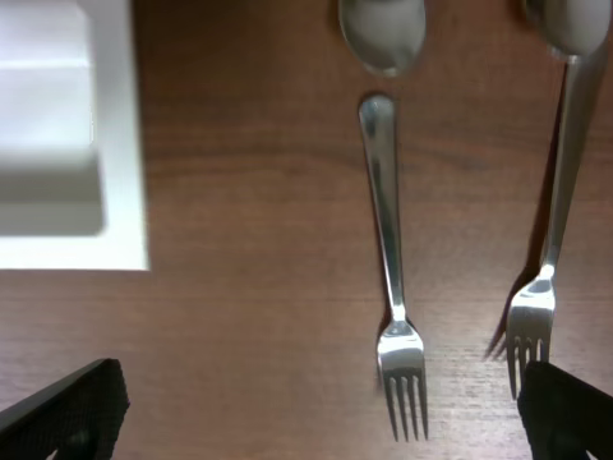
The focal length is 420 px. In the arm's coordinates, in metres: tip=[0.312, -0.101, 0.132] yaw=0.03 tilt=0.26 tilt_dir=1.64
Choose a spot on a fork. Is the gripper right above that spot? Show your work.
Fork: pixel (530, 318)
Spot straight below the gripper: (322, 248)
Gap right in the image ≈ 0.120 m
Gap up in the image ≈ -0.039 m
Image right, in the arm's axes = (cos(yaw), sin(yaw)) = (cos(0.03), sin(0.03)) = (1.000, 0.030)
Image up, in the arm's axes = (-sin(yaw), cos(yaw)) = (-0.030, 1.000)
Move = gap right × image right + gap up × image up = 0.120 × (1.000, 0.030) + (-0.039) × (-0.030, 1.000) = (0.121, -0.035) m
Goal = tip + move = (0.312, -0.101) + (0.121, -0.035) = (0.433, -0.136) m
Distance to move = √(0.121² + (-0.035)²) = 0.126 m
Lined up (within 0.02 m)? 0.126 ≥ 0.02, so no
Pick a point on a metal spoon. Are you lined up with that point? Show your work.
Metal spoon: pixel (382, 24)
Spot straight below the gripper: (322, 248)
Gap right in the image ≈ 0.029 m
Gap up in the image ≈ 0.116 m
Image right, in the arm's axes = (cos(yaw), sin(yaw)) = (cos(0.03), sin(0.03)) = (1.000, 0.030)
Image up, in the arm's axes = (-sin(yaw), cos(yaw)) = (-0.030, 1.000)
Move = gap right × image right + gap up × image up = 0.029 × (1.000, 0.030) + 0.116 × (-0.030, 1.000) = (0.026, 0.117) m
Goal = tip + move = (0.312, -0.101) + (0.026, 0.117) = (0.338, 0.016) m
Distance to move = √(0.026² + 0.117²) = 0.120 m
Lined up (within 0.02 m)? 0.120 ≥ 0.02, so no
